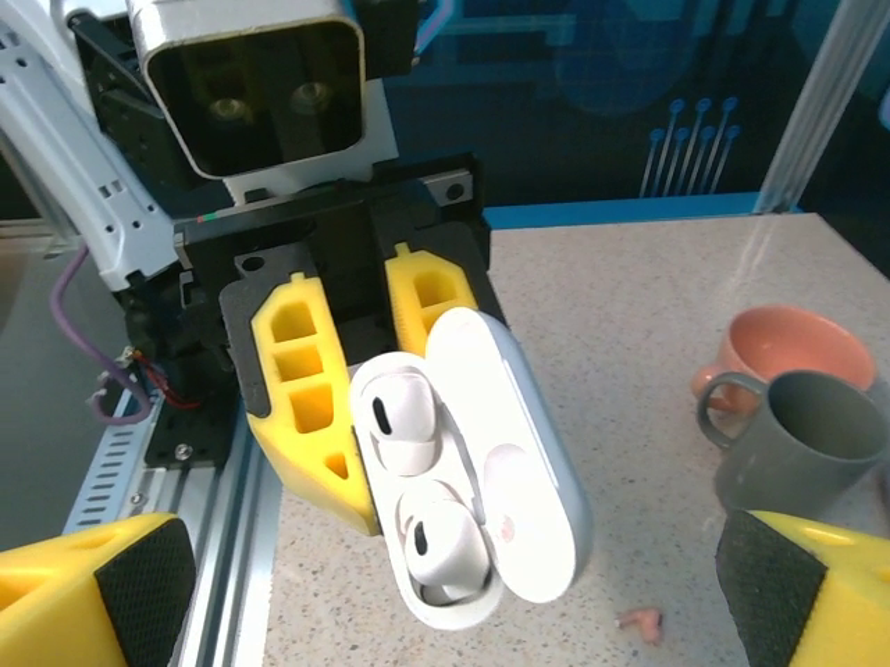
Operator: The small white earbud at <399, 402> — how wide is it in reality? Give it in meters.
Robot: 0.014m.
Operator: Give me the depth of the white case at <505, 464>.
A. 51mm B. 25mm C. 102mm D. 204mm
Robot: C
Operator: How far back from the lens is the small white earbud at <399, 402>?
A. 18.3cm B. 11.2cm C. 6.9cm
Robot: B
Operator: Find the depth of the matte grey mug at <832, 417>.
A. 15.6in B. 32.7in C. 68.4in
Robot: A
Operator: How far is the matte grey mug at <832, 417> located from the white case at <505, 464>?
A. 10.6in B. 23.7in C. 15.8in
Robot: C
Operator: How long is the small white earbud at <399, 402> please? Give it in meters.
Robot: 0.021m.
